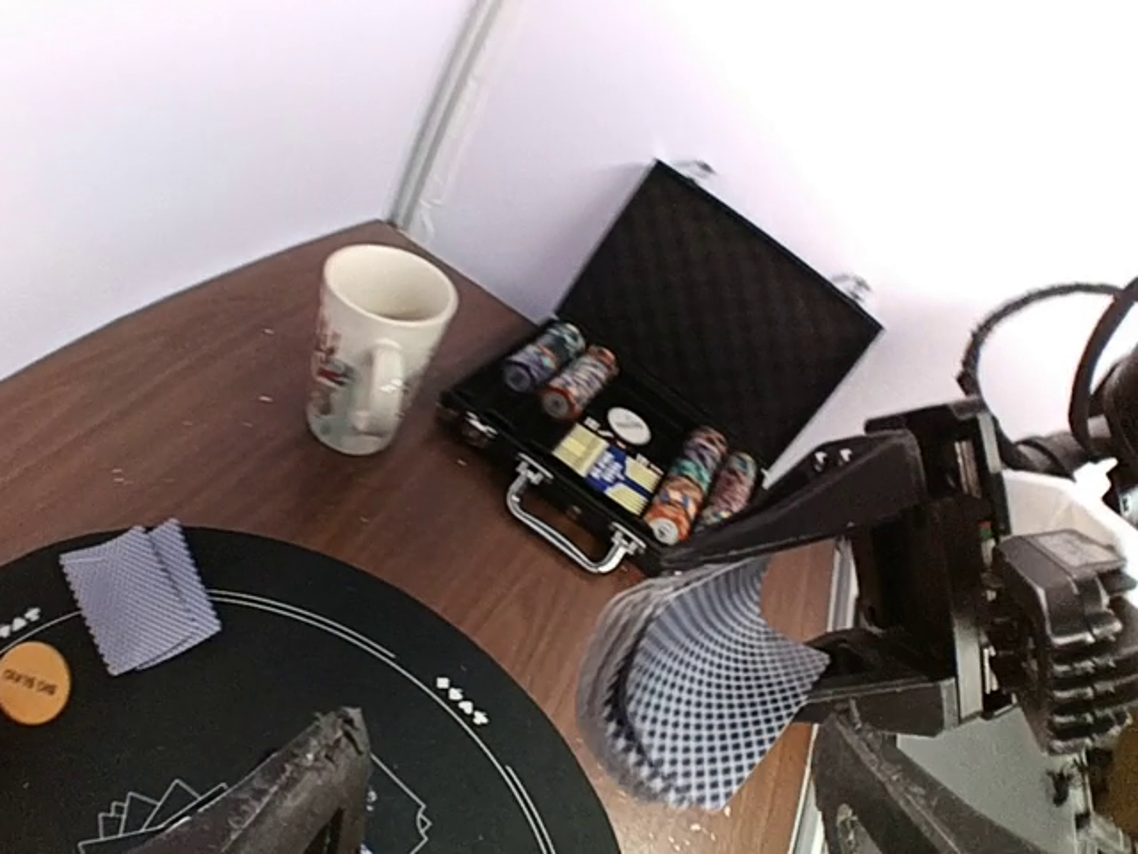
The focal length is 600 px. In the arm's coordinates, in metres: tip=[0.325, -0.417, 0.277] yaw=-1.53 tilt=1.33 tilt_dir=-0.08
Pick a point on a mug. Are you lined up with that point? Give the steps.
Mug: at (374, 328)
Where the gripper would land if lowered straight down: below the picture
Offset right in the picture ≈ -0.094 m
Offset up in the picture ≈ 0.275 m
Picture right, in the arm's axes = (cos(yaw), sin(yaw)) = (cos(-1.53), sin(-1.53)) = (0.041, -0.999)
Picture up, in the arm's axes = (-sin(yaw), cos(yaw)) = (0.999, 0.041)
Move = offset right · picture right + offset up · picture up = -0.094 · (0.041, -0.999) + 0.275 · (0.999, 0.041) = (0.271, 0.105) m
Target = tip + move = (0.325, -0.417) + (0.271, 0.105) = (0.596, -0.312) m
Length of the move = √(0.271² + 0.105²) = 0.291 m
Lined up (within 0.02 m)? 0.291 ≥ 0.02, so no
